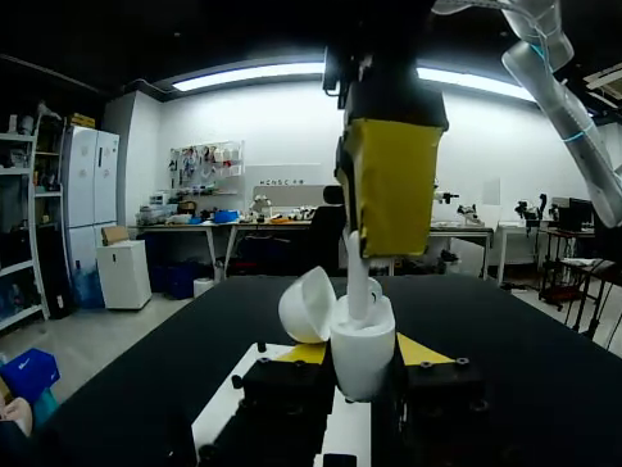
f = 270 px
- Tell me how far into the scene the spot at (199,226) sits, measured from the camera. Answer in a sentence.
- The depth is 2.7 m.
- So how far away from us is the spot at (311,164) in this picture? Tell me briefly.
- Around 3.1 m.
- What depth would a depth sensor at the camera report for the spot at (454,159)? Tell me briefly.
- Maybe 2.8 m.
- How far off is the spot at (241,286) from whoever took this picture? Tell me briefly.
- About 0.6 m.
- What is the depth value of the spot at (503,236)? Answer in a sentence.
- It's roughly 2.3 m from the lens.
